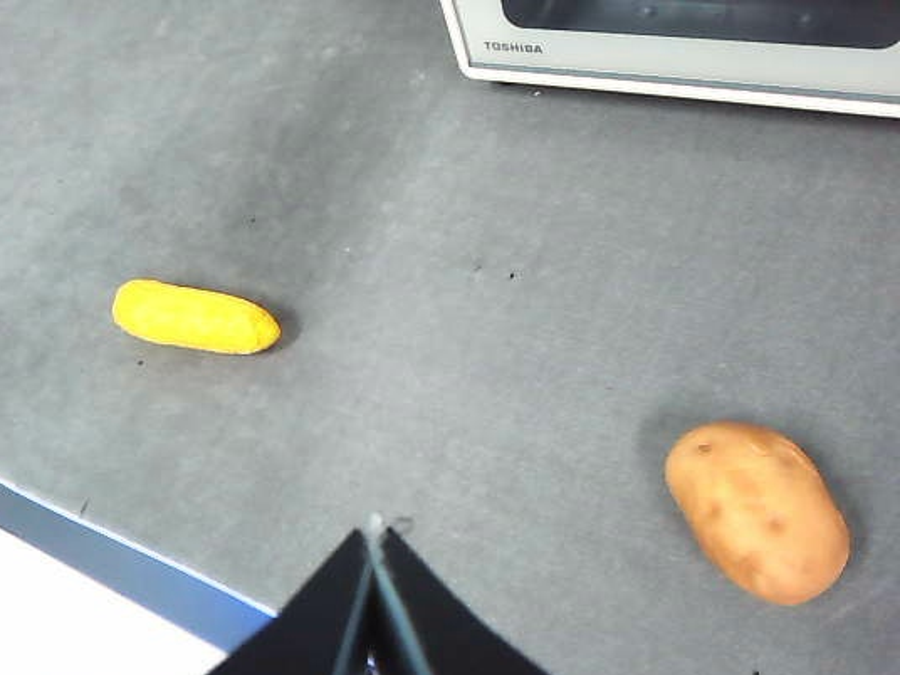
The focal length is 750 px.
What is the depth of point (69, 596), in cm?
49.9
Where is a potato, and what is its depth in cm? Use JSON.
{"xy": [753, 496], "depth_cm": 34.0}
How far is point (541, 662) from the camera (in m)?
0.393
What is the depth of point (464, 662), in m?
0.086
